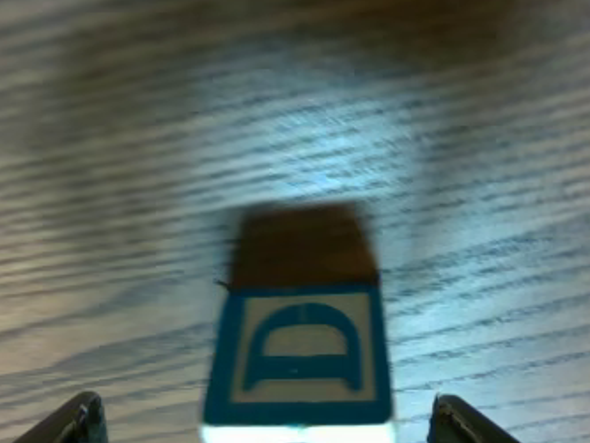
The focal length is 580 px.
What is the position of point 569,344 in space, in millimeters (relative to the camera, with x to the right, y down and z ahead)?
(54, 24, 117)

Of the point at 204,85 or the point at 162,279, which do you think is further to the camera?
the point at 162,279

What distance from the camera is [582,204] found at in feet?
0.313

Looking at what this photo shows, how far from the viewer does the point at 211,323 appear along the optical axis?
0.117 metres

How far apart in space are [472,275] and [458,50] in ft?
0.142

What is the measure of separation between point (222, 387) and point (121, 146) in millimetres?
43

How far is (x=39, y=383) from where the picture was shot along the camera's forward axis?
0.133 m

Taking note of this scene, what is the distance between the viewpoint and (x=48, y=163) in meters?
0.094

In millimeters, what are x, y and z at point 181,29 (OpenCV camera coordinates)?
(-16, -27, 80)

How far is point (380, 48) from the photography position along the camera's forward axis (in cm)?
8.0

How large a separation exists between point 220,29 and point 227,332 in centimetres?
5.2

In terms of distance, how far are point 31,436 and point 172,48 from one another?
0.056m

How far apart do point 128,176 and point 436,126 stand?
50mm

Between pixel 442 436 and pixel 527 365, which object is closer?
pixel 442 436

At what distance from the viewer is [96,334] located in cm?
12.0

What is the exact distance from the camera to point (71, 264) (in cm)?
10.8

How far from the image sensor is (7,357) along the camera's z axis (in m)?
0.127

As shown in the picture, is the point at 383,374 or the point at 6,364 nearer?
the point at 383,374

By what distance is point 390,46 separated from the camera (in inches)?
3.16

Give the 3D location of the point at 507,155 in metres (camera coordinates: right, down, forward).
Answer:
(0.033, -0.010, 0.090)

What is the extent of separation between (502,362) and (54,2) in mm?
105
